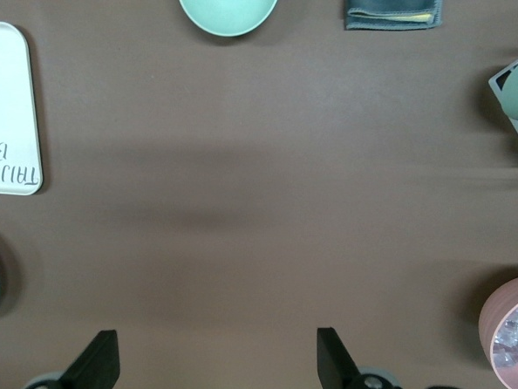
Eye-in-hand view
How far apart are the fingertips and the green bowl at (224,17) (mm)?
447 millimeters
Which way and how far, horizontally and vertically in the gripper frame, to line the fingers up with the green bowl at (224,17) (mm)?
left: 9 millimeters, up: 291 millimeters
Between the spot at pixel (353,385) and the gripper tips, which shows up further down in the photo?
the spot at pixel (353,385)
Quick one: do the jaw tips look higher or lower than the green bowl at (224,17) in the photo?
lower
